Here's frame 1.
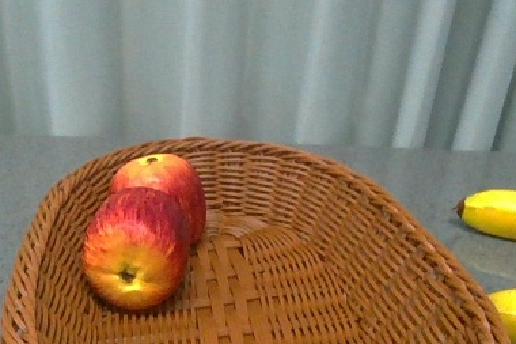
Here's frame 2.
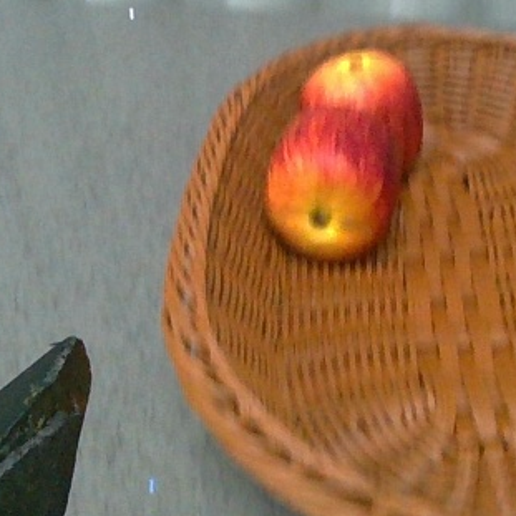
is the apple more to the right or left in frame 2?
right
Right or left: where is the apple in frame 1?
left
